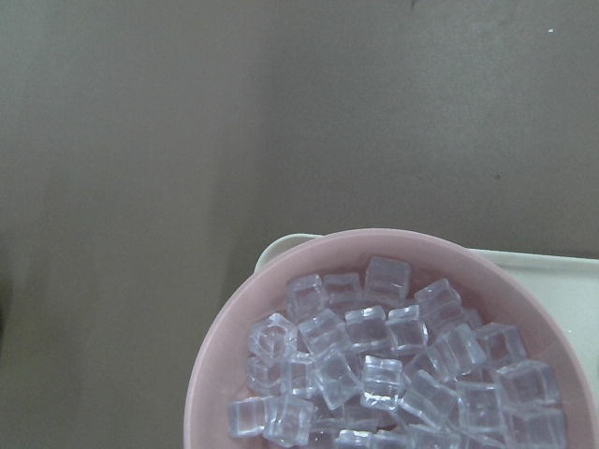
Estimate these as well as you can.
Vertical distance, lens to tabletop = 0.330 m
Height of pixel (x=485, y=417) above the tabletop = 0.072 m
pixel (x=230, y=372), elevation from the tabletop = 0.069 m
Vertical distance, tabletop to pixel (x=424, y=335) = 0.061 m
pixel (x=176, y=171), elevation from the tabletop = 0.000 m
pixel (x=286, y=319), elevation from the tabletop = 0.058 m
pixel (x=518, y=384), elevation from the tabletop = 0.077 m
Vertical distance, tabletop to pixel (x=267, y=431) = 0.066 m
